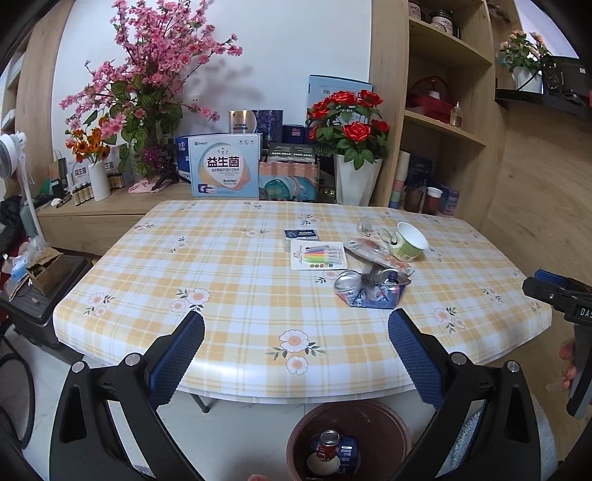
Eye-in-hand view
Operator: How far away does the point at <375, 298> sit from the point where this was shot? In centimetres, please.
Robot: roughly 35.5cm
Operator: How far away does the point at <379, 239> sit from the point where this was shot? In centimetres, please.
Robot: roughly 55.4cm
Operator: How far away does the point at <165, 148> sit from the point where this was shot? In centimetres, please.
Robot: roughly 85.2cm
